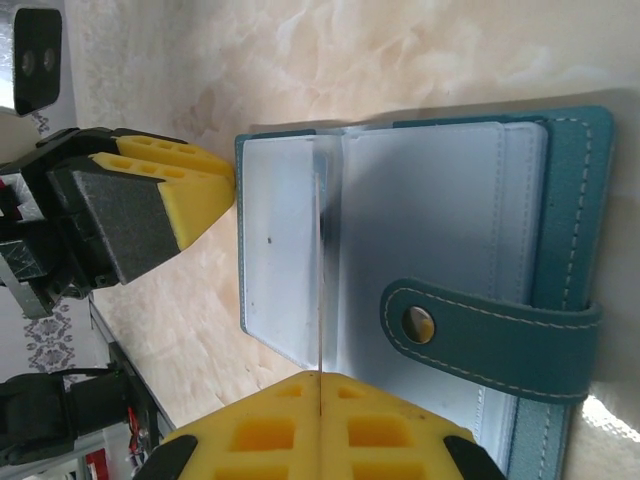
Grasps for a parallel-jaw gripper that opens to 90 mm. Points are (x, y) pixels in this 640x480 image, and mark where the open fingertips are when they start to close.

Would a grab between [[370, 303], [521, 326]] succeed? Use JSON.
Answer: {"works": false, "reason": "finger_hits_object"}

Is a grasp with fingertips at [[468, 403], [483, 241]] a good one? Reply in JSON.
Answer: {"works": true}

